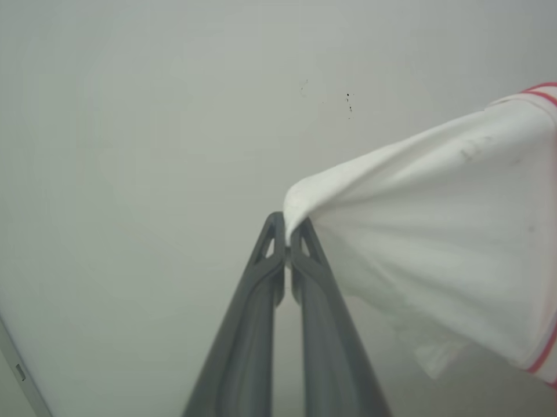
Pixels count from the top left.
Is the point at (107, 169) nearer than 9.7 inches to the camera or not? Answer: no
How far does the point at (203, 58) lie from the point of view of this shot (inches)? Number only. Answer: 20.5
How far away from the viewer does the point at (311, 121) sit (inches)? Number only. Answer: 21.1
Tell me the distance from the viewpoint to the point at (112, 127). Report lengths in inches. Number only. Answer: 21.5
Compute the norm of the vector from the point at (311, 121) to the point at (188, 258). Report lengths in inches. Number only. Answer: 14.4
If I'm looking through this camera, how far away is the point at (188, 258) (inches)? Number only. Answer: 23.1
